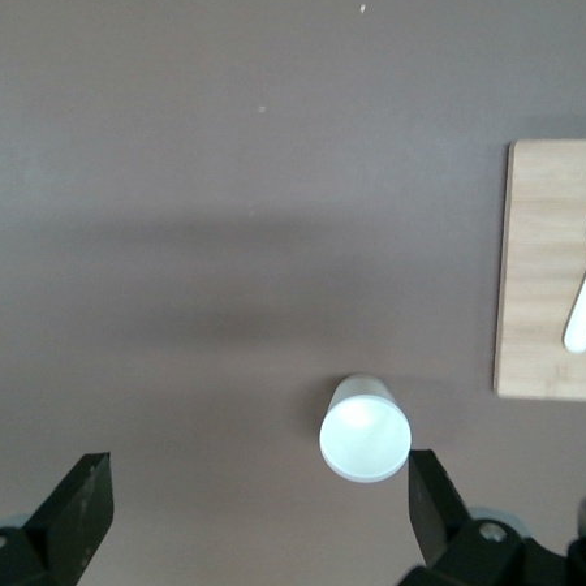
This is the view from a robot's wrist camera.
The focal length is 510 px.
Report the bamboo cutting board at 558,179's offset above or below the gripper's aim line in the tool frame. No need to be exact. 11 centimeters up
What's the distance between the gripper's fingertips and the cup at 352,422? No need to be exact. 34 centimeters
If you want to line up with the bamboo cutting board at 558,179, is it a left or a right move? right
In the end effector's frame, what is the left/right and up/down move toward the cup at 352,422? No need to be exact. 7 centimeters right, then 12 centimeters down
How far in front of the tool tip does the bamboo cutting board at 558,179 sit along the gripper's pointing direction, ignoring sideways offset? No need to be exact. 29 centimeters
